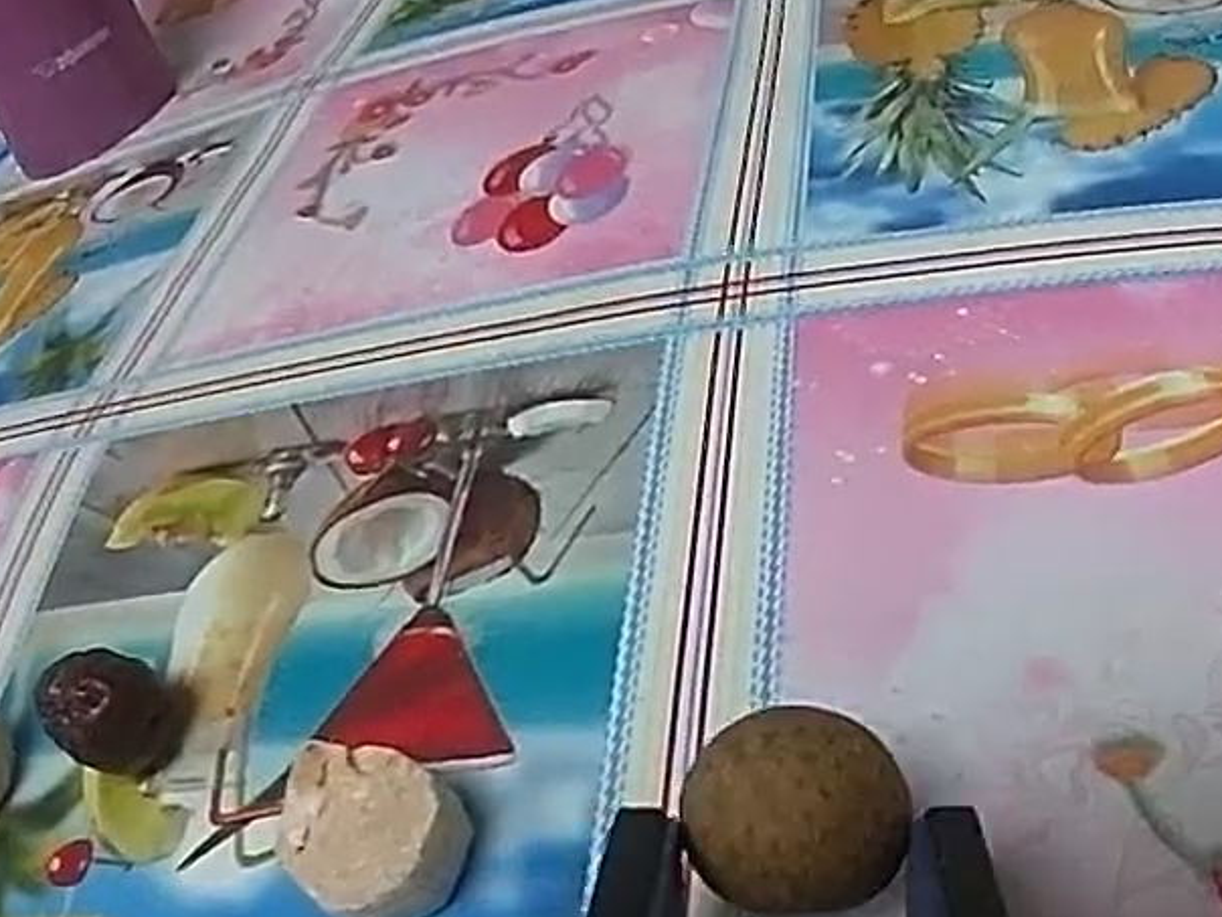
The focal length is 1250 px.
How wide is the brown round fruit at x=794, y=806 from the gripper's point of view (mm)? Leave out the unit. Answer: 23
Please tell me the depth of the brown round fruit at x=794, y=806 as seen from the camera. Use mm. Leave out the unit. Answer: 117
